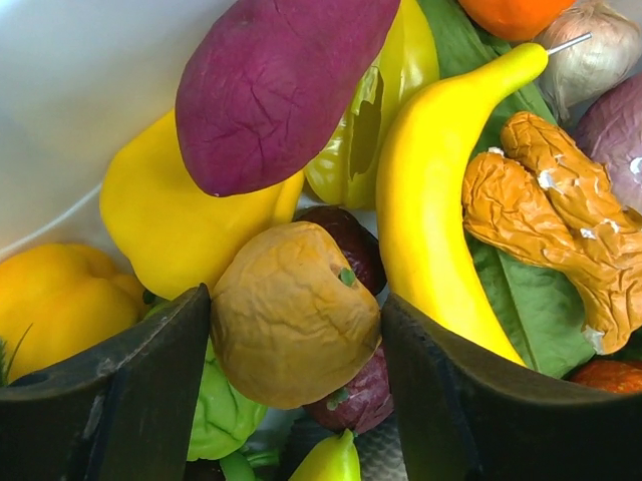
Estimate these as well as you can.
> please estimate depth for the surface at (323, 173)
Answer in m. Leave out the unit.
0.186
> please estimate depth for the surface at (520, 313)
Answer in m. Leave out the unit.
0.179
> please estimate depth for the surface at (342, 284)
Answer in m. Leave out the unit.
0.129
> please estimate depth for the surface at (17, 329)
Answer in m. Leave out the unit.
0.151
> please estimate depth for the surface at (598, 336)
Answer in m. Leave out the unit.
0.166
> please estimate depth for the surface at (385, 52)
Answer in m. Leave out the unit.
0.167
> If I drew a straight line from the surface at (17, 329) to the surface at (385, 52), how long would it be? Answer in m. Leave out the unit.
0.171
